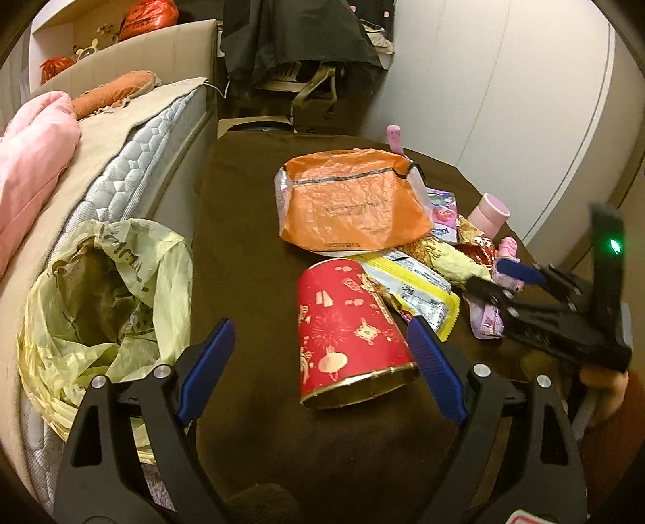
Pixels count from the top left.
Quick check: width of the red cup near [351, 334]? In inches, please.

2.2 inches

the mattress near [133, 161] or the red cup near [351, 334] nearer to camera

The red cup

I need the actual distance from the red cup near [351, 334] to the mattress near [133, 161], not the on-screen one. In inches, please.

20.1 inches

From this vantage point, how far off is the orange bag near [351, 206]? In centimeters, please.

23.0 centimeters

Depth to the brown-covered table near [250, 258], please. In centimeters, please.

21.0 centimeters

